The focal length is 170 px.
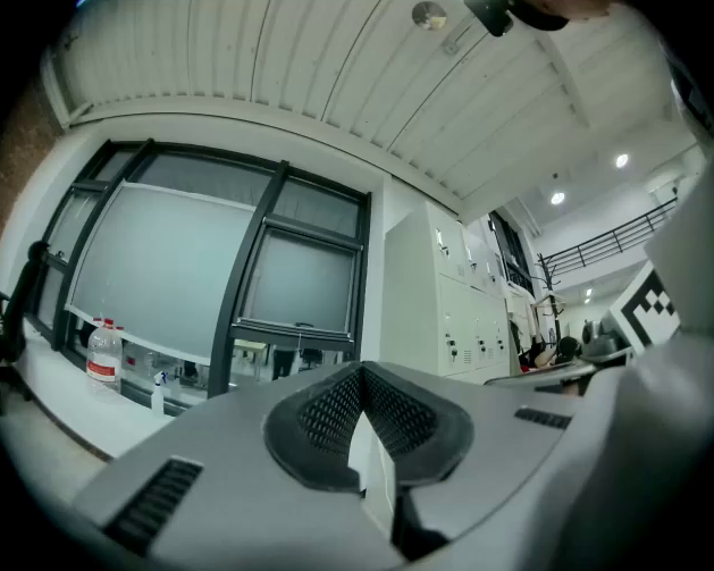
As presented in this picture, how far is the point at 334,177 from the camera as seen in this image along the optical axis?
1.551 metres

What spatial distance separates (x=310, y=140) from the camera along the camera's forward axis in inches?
48.20

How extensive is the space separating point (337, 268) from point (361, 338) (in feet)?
1.978

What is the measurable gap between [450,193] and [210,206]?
259.6 cm

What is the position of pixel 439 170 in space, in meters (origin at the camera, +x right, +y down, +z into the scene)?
(0.970, -1.350, 1.666)

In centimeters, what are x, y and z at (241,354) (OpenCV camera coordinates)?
(-78.7, 47.3, 99.9)

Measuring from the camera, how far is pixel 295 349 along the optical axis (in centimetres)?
116.9

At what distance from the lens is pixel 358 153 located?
1.383m

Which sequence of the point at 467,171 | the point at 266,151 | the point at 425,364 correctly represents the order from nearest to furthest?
the point at 425,364, the point at 266,151, the point at 467,171

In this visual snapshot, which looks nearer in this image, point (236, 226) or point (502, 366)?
point (502, 366)

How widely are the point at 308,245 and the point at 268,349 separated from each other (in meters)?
0.847

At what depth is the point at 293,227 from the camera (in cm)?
122.1

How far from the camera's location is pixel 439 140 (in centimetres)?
131.5

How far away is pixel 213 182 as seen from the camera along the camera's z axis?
112.4cm

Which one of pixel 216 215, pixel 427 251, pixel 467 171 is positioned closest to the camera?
pixel 427 251

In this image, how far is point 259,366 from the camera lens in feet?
3.398

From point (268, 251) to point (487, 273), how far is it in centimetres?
160.6

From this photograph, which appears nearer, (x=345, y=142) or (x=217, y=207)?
(x=217, y=207)

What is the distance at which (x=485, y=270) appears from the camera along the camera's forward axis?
39.92 inches

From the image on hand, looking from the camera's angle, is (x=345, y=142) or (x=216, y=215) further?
(x=345, y=142)

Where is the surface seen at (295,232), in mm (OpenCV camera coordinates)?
(-473, -410, 1248)

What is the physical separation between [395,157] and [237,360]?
7.605 feet

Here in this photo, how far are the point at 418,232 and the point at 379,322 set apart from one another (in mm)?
582
